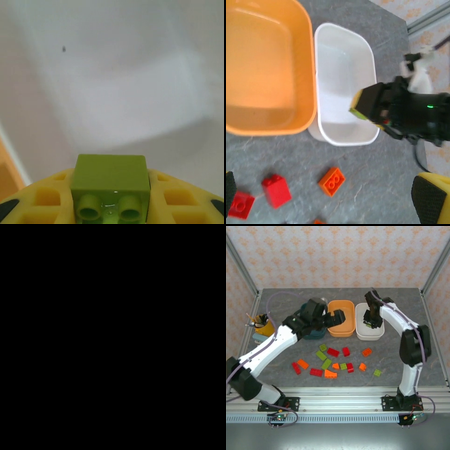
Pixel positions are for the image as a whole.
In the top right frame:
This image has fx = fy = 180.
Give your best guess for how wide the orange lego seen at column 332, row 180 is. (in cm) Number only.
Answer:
5
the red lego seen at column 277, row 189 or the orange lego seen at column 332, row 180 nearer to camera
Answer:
red lego
